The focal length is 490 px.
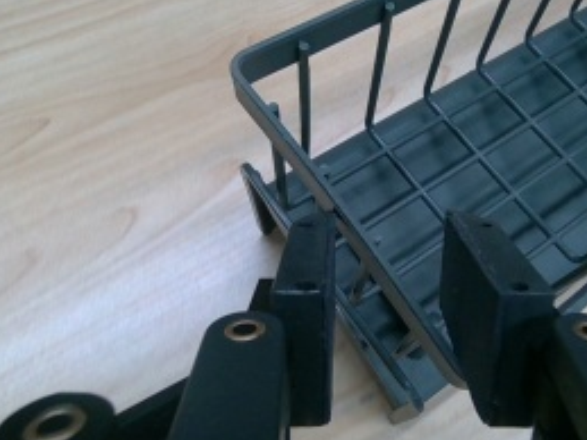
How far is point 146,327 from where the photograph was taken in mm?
195

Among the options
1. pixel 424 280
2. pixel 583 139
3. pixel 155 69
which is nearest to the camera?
pixel 424 280

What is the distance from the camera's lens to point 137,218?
0.21 m

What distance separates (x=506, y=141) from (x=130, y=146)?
0.17 meters

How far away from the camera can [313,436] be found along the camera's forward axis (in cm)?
17.6

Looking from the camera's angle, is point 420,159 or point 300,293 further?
point 420,159

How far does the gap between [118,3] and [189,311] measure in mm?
172

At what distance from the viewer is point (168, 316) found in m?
0.20

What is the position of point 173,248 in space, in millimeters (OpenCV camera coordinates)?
(-49, 12, 208)

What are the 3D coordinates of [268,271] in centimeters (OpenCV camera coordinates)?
(-1.0, 2.1, 20.3)

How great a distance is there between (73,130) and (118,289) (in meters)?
0.08

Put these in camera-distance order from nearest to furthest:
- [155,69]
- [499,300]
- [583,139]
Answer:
[499,300]
[583,139]
[155,69]

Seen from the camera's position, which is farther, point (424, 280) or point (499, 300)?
point (424, 280)

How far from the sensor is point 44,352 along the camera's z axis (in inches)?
7.54

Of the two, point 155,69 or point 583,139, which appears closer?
point 583,139

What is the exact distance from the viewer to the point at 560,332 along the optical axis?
6.7 cm

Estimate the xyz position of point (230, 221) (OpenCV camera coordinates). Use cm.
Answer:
(-2.6, 0.1, 21.3)

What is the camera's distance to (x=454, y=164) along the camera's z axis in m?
0.20

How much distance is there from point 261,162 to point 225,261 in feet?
0.16

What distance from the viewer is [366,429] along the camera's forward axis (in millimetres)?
177

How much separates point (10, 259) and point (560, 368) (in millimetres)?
207

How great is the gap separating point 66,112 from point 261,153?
9.3 cm

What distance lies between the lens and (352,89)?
24.3 cm
